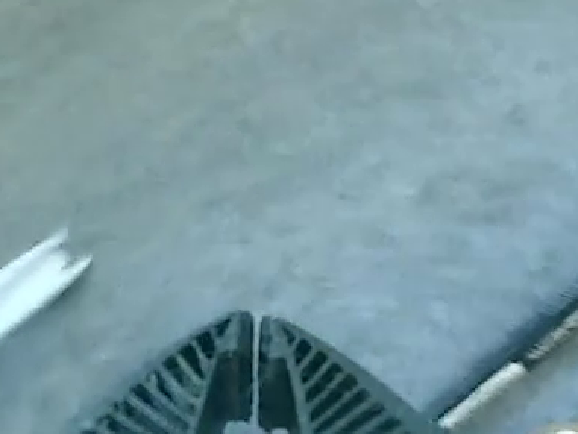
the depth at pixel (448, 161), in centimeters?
Pixel (448, 161) sits about 24.3 centimeters away.

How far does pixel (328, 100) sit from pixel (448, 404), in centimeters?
Roughly 13.3 centimeters in a straight line.

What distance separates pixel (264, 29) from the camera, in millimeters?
Roughly 316 millimeters.

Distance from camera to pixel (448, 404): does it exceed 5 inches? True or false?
True.

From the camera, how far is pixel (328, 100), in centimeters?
28.0 centimeters from the camera.

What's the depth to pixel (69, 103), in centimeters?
36.2 centimeters.

